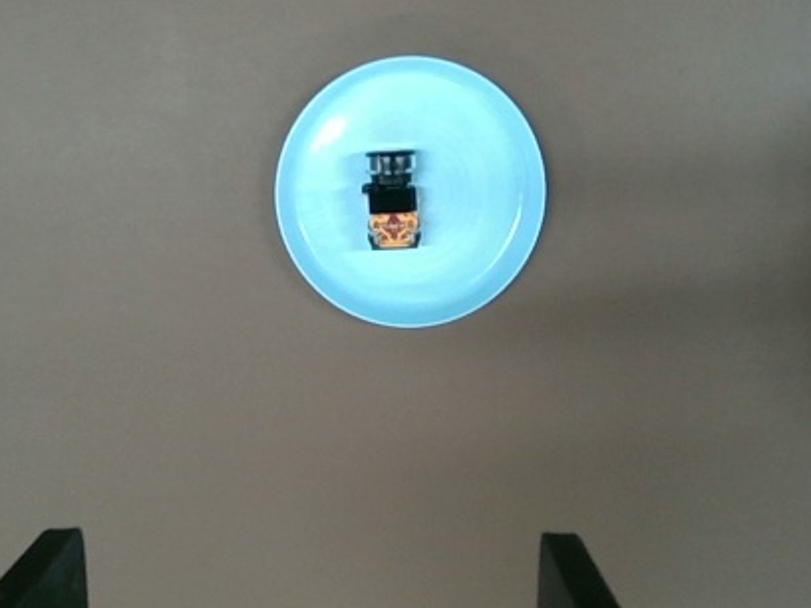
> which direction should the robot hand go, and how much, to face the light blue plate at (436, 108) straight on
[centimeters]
right 6.2 cm, up 15.1 cm
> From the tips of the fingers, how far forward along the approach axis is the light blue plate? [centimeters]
approximately 38.1 cm
